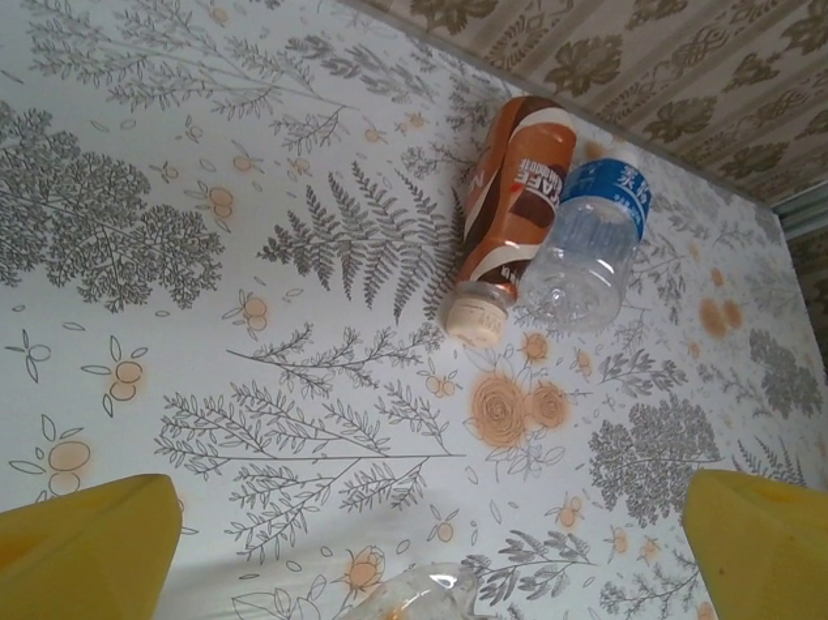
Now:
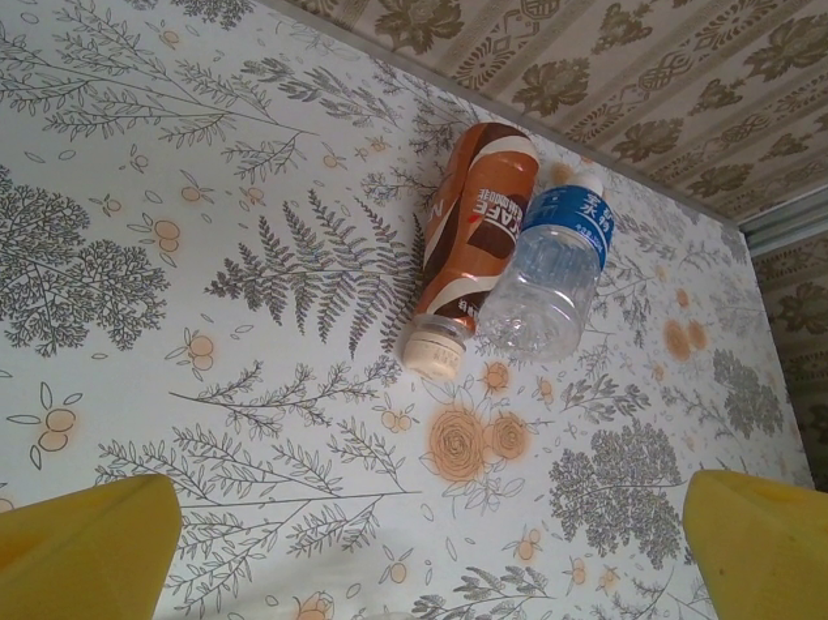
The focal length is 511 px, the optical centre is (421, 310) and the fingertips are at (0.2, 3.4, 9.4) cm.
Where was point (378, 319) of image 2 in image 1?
[420, 287]
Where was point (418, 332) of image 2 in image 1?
[461, 298]
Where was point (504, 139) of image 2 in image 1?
[543, 110]
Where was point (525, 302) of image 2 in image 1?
[565, 271]
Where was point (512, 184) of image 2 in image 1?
[552, 155]
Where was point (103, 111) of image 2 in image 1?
[160, 84]
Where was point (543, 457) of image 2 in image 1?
[583, 427]
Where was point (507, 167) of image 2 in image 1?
[547, 138]
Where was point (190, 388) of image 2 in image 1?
[245, 347]
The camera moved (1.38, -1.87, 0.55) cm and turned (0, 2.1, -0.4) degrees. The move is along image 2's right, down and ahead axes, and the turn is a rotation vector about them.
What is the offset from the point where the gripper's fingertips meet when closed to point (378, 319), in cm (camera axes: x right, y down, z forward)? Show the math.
In image 1: (420, 287)
Lens distortion: small
Corrected for the turn = (420, 287) rotated by (0, -2.1, 0.4) degrees = (401, 287)
Shift in y = 287 - 319 = -32 px
Pixels from centre = 287 - 310 = -23 px
Depth = (focal length * move down - pixels from centre * move ahead) / shift = (511 * (-1.87) - (-23) * 0.55) / (-32) = (-955.57 - (-12.65)) / (-32) = -942.92 / (-32) = 29.5 cm
Right of the camera = (x - centre x) * depth / focal length = (378 - 421) * 29.5 / 511 = -2.5 cm
Down from the camera = (y - centre y) * depth / focal length = (319 - 310) * 29.5 / 511 = 0.5 cm
Offset = (right, down, depth) - fingertips = (-2.5, 0.5, 29.5) - (0.2, 3.4, 9.4) = (-2.7, -2.9, 20.1) cm
Between the fingers? no
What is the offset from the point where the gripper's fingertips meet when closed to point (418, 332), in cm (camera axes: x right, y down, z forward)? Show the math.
In image 1: (461, 298)
Lens distortion: small
Corrected for the turn = (461, 298) rotated by (0, -2.1, 0.4) degrees = (442, 298)
Shift in y = 298 - 332 = -34 px
Pixels from centre = 298 - 310 = -12 px
Depth = (focal length * move down - pixels from centre * move ahead) / shift = (511 * (-1.87) - (-12) * 0.55) / (-34) = (-955.57 - (-6.6)) / (-34) = -948.97 / (-34) = 27.9 cm
Right of the camera = (x - centre x) * depth / focal length = (418 - 421) * 27.9 / 511 = -0.2 cm
Down from the camera = (y - centre y) * depth / focal length = (332 - 310) * 27.9 / 511 = 1.2 cm
Offset = (right, down, depth) - fingertips = (-0.2, 1.2, 27.9) - (0.2, 3.4, 9.4) = (-0.4, -2.2, 18.5) cm
Between the fingers? no
